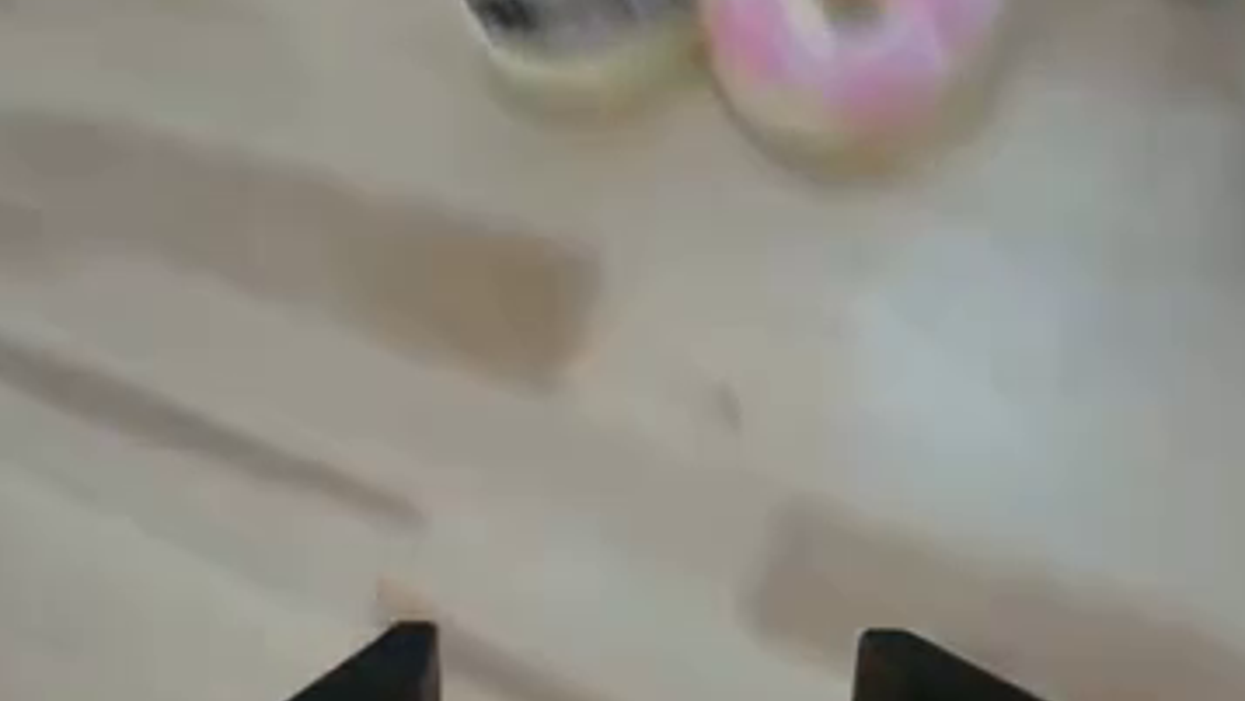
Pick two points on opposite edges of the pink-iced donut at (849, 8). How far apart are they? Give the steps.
Actual size ≈ 7.8 cm
Edge pixels: (706, 6), (999, 6)
Size in pixels = 999 − 706 = 293 px
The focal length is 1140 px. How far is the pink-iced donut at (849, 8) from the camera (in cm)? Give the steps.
Distance = focal length × actual size ÷ size in pixels = 1140 × 7.8 ÷ 293 = 30.3 cm
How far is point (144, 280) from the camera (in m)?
0.402
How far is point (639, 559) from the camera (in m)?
0.323
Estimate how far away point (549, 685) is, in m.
0.323
